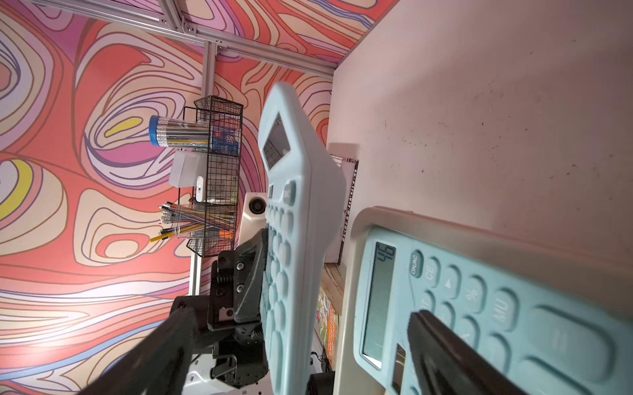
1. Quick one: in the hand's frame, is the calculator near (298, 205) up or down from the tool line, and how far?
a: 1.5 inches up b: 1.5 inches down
a
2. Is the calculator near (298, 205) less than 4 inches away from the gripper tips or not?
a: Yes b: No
a
